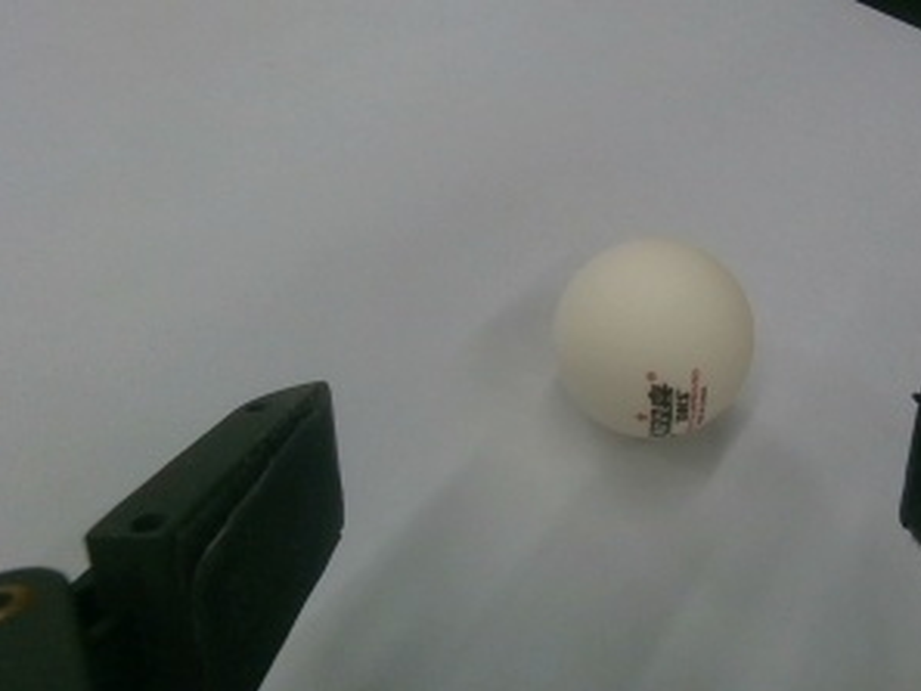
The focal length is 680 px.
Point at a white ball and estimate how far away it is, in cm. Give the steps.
Location: (655, 336)
Edges: (553, 337), (751, 337)
Size in the image = 751 − 553 = 198 px
Real size ≈ 3.8 cm
Depth = focal length × real size / size in the image = 680 × 3.8 / 198 = 13.1 cm
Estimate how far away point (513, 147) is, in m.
0.203
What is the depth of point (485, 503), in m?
0.133
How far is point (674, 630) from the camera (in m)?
0.123
